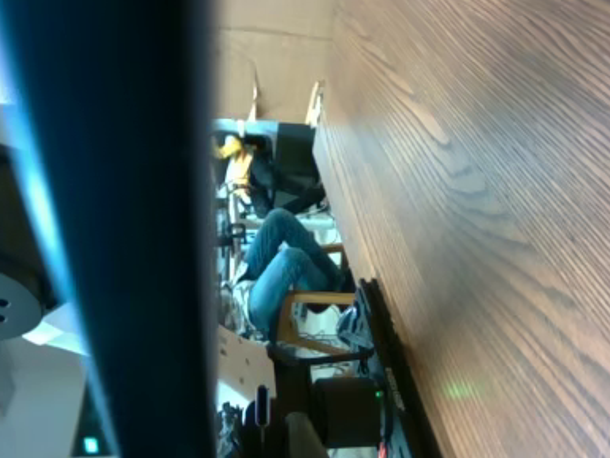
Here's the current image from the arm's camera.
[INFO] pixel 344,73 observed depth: 73.9 centimeters
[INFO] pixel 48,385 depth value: 432.3 centimeters
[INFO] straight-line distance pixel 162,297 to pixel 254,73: 83.2 centimeters
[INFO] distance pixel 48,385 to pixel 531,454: 482.8 centimeters
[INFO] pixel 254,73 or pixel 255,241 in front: Pixel 254,73
